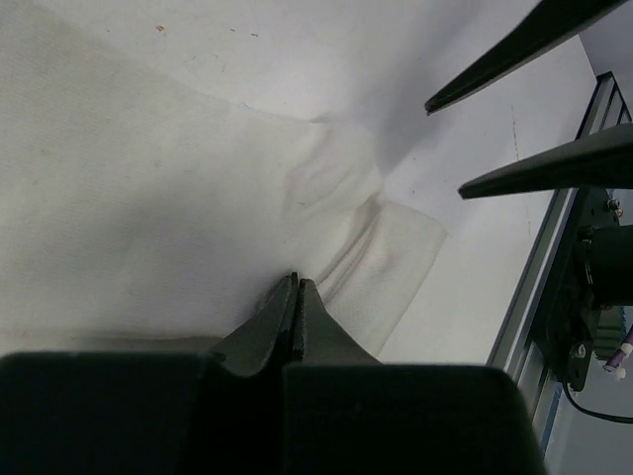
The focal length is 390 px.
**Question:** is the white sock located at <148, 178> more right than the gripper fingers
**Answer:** No.

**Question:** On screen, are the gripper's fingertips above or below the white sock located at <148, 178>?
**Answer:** Below.

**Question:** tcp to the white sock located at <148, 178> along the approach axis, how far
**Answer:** Approx. 1.5 centimetres.

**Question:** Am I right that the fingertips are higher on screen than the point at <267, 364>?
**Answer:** Yes.

